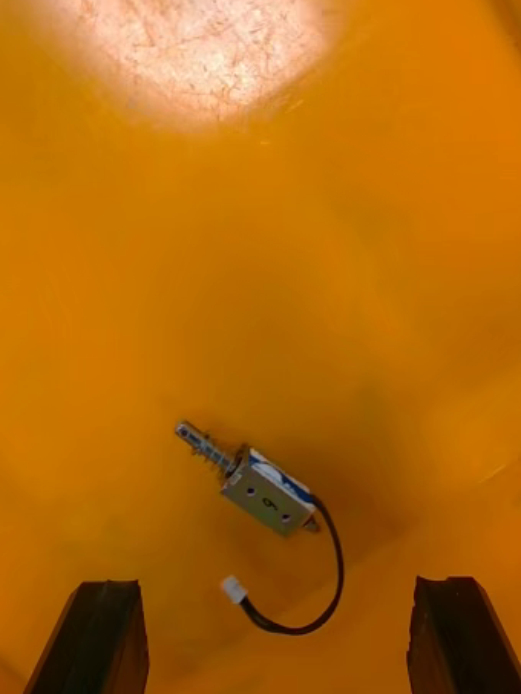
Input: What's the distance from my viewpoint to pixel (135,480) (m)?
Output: Roughly 0.212 m.
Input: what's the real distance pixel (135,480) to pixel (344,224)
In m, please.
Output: It's about 0.112 m.
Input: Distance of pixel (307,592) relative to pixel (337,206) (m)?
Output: Close to 0.142 m.
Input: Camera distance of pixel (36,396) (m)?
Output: Maybe 0.202 m.
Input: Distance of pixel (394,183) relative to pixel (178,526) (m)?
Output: Somewhere around 0.139 m.
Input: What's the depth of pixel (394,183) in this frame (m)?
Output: 0.187 m, roughly.
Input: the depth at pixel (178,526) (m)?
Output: 0.218 m, roughly.
